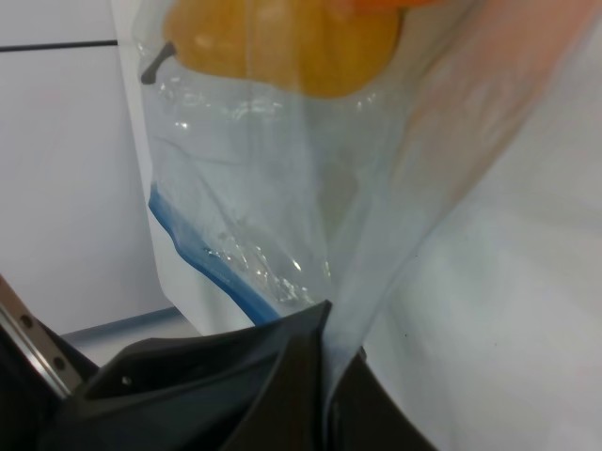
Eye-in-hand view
**Question:** How far into the scene is the point at (573, 162), counting from the camera? (in m) Number only.
**Answer:** 0.159

**Question:** How much distance lies between the point at (100, 85) and the point at (573, 162), point to point? (in m) Number only.
**Answer:** 0.691

**Question:** Estimate the distance from the camera to the point at (499, 277). (in m) Number only.
**Answer:** 0.193

